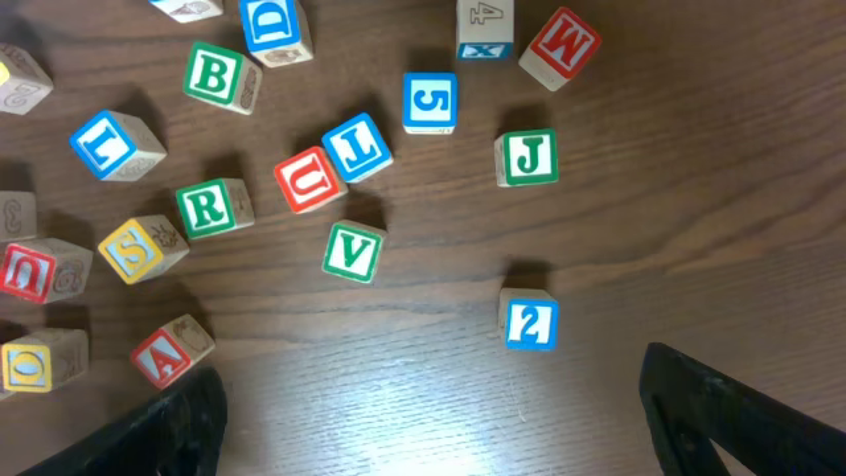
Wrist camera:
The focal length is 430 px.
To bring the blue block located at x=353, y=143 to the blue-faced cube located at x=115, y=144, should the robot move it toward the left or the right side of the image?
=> Left.
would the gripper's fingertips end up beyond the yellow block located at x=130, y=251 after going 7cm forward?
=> No.
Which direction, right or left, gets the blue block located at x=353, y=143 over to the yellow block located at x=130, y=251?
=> Left.
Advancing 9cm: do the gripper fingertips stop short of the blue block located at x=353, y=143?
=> Yes.
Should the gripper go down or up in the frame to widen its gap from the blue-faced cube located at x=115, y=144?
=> Down.
